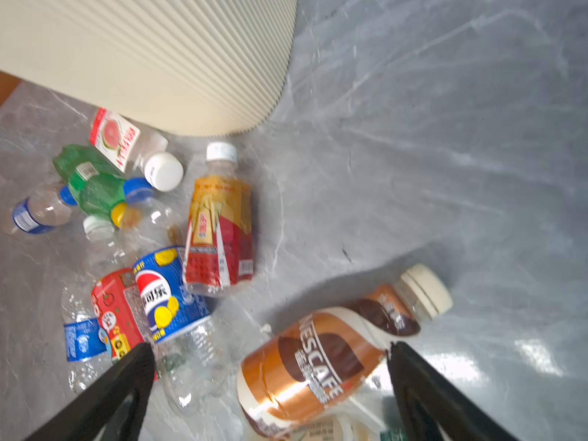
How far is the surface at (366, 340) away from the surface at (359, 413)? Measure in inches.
3.3 inches.
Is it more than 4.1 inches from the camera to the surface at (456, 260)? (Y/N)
Y.
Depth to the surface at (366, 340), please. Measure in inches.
6.8 inches.
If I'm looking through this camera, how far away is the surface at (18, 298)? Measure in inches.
17.1 inches.
